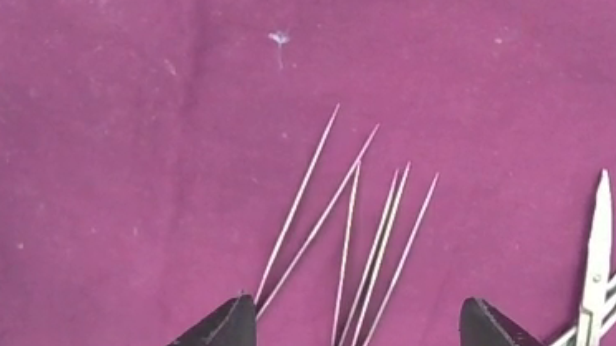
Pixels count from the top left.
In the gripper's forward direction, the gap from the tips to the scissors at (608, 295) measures 8.4 cm.
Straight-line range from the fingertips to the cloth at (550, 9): 14.9 cm.
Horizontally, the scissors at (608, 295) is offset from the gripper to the right.
